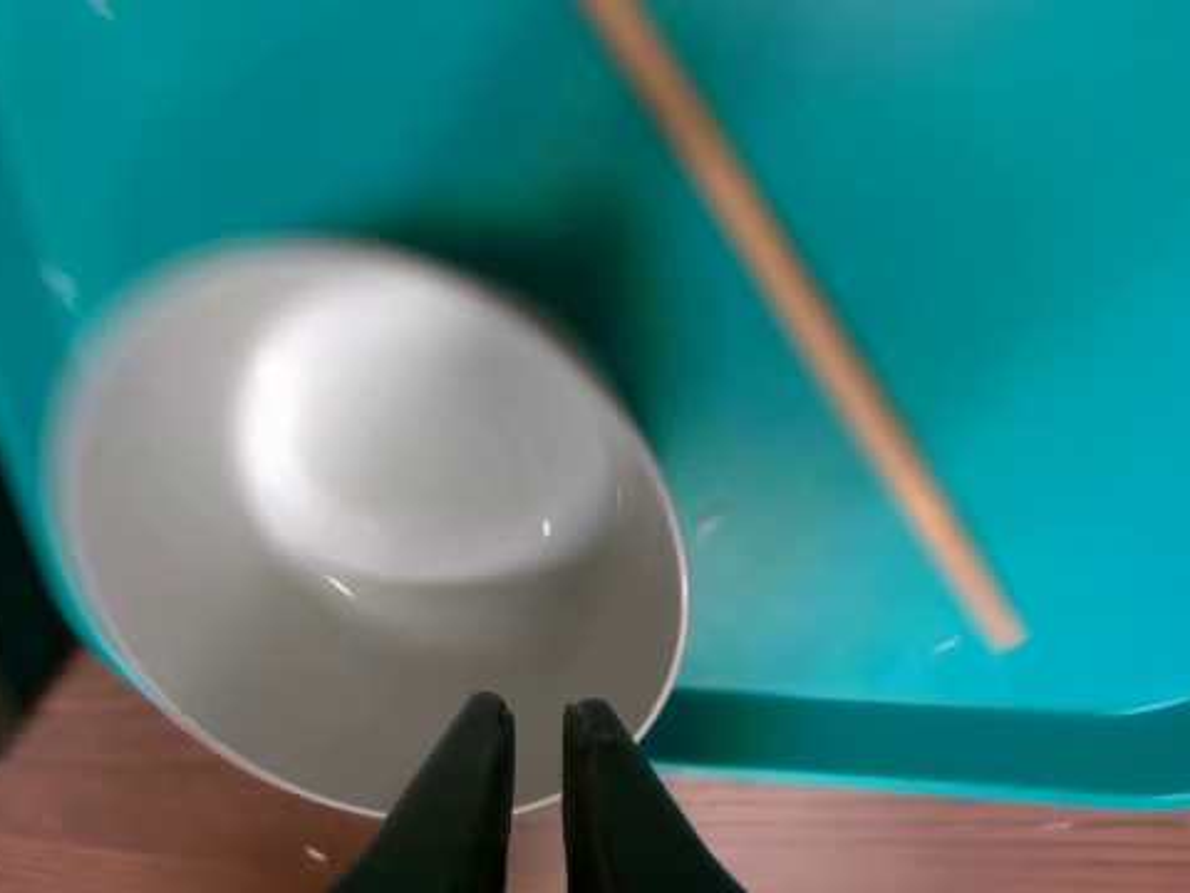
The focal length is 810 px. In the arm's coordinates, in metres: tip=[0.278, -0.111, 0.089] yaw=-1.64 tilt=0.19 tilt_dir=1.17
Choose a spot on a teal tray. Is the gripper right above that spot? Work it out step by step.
Teal tray: at (1042, 162)
Going straight down, the gripper lands at: (608, 460)
Offset right in the image ≈ 0.074 m
Offset up in the image ≈ 0.061 m
Image right, in the arm's axes = (cos(yaw), sin(yaw)) = (cos(-1.64), sin(-1.64)) = (-0.069, -0.998)
Image up, in the arm's axes = (-sin(yaw), cos(yaw)) = (0.998, -0.069)
Move = offset right × image right + offset up × image up = 0.074 × (-0.069, -0.998) + 0.061 × (0.998, -0.069) = (0.056, -0.078) m
Goal = tip + move = (0.278, -0.111) + (0.056, -0.078) = (0.334, -0.189) m
Distance to move = √(0.056² + (-0.078)²) = 0.096 m
Lined up (within 0.02 m)? 0.096 ≥ 0.02, so no
